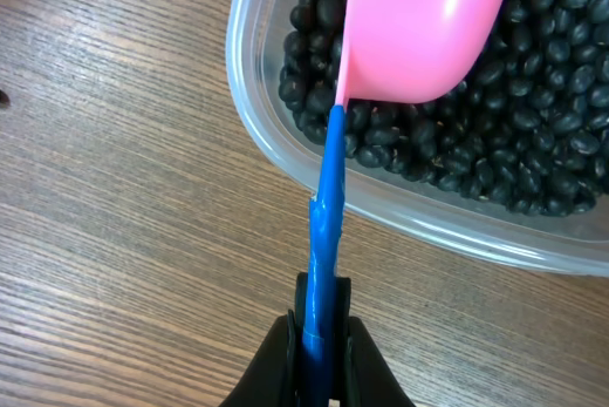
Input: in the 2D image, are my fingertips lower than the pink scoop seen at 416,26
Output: yes
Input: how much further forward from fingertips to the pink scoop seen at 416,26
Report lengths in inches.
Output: 1.8 inches
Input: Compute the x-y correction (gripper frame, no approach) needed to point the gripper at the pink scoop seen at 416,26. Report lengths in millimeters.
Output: right 27 millimeters; up 70 millimeters
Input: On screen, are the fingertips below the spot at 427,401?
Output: no
